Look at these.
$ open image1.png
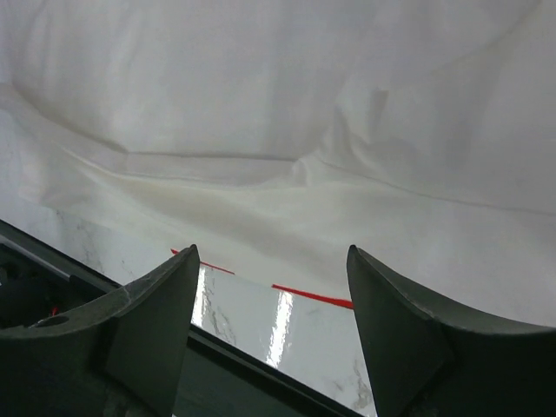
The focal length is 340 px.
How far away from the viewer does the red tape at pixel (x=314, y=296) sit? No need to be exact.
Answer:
Approximately 26 centimeters
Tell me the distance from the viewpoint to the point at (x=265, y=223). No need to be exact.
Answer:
Approximately 26 centimeters
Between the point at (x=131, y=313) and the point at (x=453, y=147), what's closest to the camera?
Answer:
The point at (x=131, y=313)
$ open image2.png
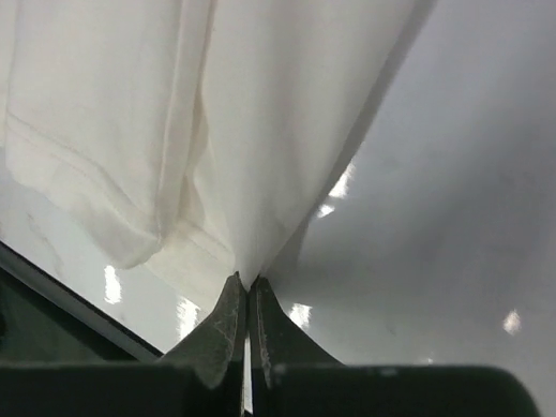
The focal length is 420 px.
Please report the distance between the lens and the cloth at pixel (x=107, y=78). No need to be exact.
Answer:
Approximately 14 centimeters
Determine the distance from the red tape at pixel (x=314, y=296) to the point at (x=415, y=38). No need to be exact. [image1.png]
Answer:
Approximately 19 centimeters
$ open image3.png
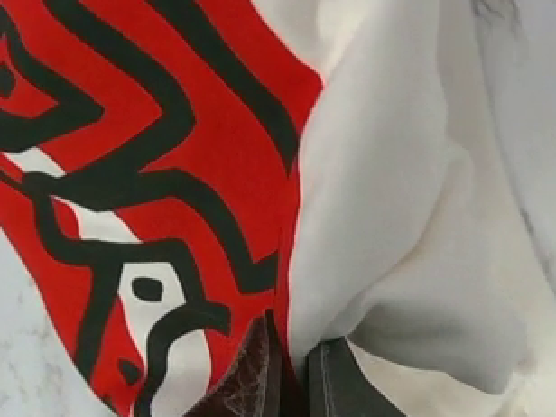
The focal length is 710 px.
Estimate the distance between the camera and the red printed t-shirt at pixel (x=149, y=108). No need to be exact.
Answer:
Approximately 17 centimeters
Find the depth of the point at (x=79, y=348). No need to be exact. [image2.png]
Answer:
Approximately 23 centimeters
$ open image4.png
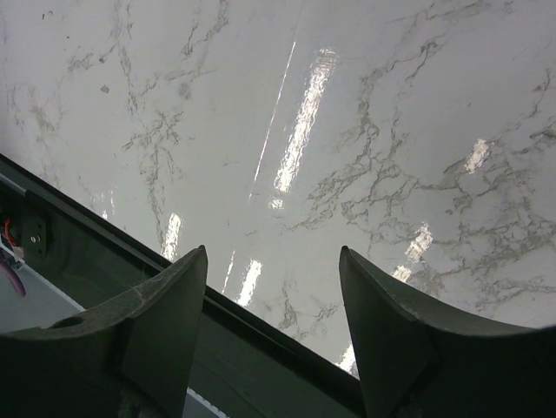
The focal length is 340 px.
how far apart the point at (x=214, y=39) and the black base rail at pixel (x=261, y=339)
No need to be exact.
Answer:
Approximately 27 centimeters
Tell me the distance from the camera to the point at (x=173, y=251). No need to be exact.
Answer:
Approximately 34 centimeters
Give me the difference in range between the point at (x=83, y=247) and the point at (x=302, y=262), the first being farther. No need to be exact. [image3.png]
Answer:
Approximately 6 centimeters
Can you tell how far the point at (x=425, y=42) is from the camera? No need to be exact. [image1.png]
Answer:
Approximately 18 centimeters
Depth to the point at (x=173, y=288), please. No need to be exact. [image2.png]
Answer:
Approximately 17 centimeters
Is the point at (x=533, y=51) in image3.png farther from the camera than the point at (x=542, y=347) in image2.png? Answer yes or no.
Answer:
Yes
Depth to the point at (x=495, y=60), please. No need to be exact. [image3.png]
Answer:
Approximately 19 centimeters
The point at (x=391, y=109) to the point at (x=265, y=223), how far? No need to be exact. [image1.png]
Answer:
Approximately 12 centimeters
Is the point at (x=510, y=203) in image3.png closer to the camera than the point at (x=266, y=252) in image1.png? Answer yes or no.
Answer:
Yes
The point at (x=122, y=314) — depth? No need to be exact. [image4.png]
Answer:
Approximately 8 centimeters
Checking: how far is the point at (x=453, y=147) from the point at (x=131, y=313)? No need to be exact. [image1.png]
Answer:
Approximately 18 centimeters
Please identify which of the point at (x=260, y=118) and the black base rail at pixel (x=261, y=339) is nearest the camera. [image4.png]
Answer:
The point at (x=260, y=118)
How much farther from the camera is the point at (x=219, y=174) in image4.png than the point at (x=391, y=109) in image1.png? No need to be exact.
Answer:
9 centimeters
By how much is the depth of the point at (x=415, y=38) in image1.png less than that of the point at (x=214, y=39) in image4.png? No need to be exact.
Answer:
7 centimeters
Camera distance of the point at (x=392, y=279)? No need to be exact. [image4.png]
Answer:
Approximately 11 centimeters
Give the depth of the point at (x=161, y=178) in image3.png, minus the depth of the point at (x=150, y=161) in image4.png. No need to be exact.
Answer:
-14 centimeters
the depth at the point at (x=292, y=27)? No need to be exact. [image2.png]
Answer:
Approximately 11 centimeters
